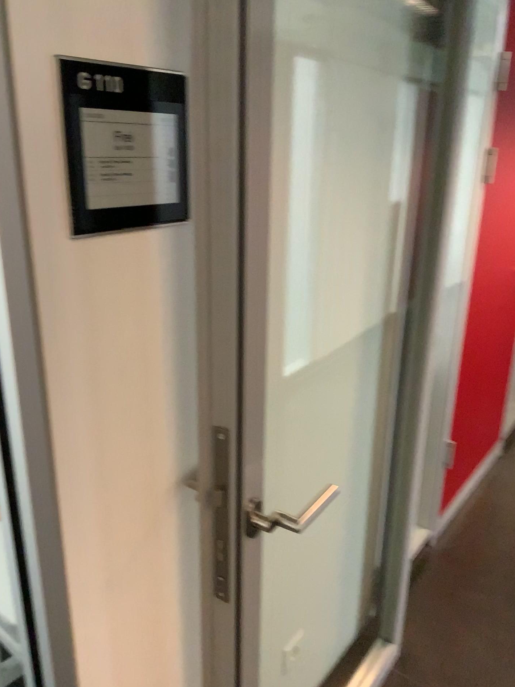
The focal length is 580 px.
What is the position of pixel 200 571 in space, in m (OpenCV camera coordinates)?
(-0.11, 0.44, 1.14)

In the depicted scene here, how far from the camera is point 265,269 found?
2.82 feet

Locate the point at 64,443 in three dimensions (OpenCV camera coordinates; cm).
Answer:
(-27, 14, 81)

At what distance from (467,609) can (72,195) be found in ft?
6.89

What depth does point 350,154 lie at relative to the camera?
124 centimetres

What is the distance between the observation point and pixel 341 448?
1.52 m

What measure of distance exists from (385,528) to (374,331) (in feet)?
2.23

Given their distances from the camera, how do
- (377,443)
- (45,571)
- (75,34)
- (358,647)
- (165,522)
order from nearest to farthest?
(75,34) < (45,571) < (165,522) < (377,443) < (358,647)

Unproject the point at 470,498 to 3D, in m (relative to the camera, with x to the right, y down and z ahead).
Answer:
(0.97, 0.71, 2.67)

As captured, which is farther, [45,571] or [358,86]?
[358,86]

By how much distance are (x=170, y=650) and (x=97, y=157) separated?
891 mm

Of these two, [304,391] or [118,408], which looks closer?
[118,408]

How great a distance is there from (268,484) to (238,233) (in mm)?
682

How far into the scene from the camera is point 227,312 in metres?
0.82

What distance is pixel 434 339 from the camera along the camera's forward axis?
1988mm

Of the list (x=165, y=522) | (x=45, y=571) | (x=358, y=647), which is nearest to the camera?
(x=45, y=571)

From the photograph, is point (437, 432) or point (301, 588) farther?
point (437, 432)

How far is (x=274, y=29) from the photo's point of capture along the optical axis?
3.05 feet

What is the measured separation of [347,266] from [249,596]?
0.73 m

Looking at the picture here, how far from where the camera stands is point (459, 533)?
8.40 ft

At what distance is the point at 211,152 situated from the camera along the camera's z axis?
780 millimetres

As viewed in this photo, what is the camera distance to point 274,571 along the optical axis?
54.0 inches

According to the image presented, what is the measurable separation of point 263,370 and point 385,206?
59 centimetres
